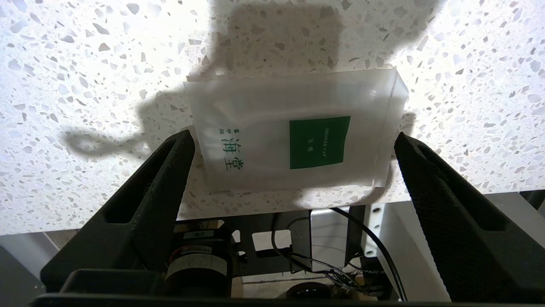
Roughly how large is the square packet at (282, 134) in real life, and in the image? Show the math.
Physical size ≈ 9.8 cm
Edges: (198, 140), (398, 126)
Apparent size = √((398 − 198)² + (140 − 126)²) = 200 px
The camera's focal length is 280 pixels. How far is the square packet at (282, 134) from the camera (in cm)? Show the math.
Distance = focal length × physical size / apparent size = 280 × 9.8 / 200 = 13.7 cm
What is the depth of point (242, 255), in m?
0.419
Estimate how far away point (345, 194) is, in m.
0.168
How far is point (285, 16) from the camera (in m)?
0.109
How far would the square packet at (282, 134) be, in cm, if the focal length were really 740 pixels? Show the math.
Distance = focal length × physical size / apparent size = 740 × 9.8 / 200 = 36.3 cm
